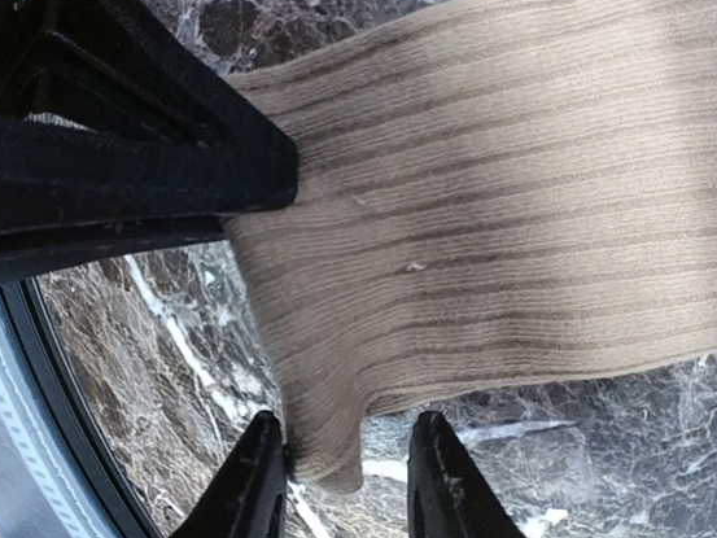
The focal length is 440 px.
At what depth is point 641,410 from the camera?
0.280ft

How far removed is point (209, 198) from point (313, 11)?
0.05 meters

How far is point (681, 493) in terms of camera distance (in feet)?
0.28

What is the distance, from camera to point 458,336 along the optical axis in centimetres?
9.1

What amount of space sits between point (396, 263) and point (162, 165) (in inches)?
1.94

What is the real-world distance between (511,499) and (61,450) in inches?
8.74

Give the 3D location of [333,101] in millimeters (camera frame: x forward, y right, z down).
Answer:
(88, -5, -35)

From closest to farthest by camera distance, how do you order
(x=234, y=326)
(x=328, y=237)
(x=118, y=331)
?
(x=328, y=237) < (x=234, y=326) < (x=118, y=331)

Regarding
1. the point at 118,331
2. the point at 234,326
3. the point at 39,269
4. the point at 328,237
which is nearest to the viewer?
the point at 39,269

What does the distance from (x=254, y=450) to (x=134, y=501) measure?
0.16 m

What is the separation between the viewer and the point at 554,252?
0.264 ft

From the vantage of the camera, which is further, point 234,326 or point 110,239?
point 234,326

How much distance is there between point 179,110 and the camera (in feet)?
0.23

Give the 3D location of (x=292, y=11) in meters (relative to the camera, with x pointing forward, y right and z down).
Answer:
(0.089, -0.015, -0.059)

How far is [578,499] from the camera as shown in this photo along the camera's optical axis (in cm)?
9.6

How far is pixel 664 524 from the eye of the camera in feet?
0.29

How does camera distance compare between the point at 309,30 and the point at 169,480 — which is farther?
the point at 169,480

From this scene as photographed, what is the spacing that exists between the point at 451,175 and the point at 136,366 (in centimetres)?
12.3

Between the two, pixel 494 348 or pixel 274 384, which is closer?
pixel 494 348

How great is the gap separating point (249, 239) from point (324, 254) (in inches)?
0.59

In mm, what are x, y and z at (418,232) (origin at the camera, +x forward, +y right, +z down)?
(89, 12, -7)

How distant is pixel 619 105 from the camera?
0.229 ft

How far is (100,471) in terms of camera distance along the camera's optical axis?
0.18 m
